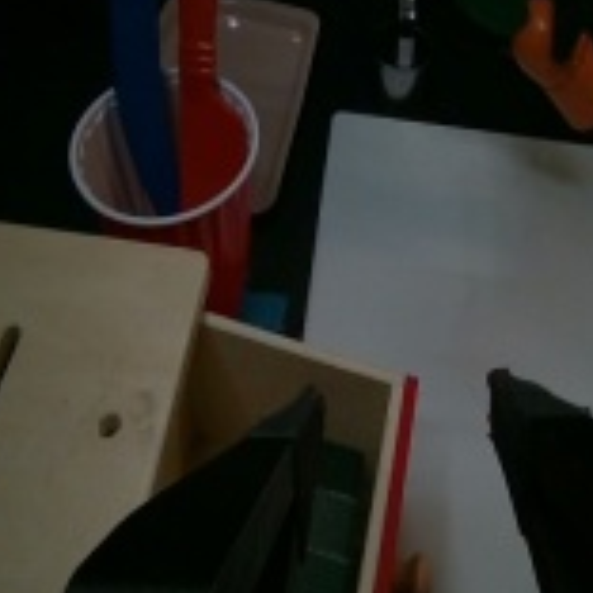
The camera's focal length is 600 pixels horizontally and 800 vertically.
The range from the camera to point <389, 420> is 26.1 centimetres.
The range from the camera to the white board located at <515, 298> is 41.0 centimetres.
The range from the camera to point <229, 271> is 35.0 centimetres.
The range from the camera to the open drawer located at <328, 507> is 28.9 centimetres.
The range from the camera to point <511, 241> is 43.6 centimetres.
